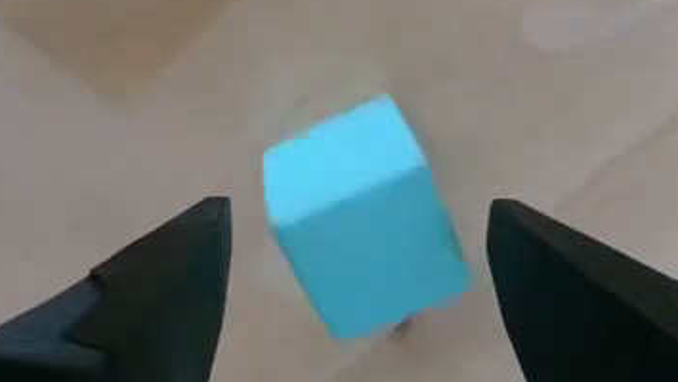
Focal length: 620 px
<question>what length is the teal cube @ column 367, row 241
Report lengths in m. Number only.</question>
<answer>0.043</answer>
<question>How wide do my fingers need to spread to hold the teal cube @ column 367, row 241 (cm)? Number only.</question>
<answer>3.0</answer>
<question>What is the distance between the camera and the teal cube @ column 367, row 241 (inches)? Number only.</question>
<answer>4.4</answer>
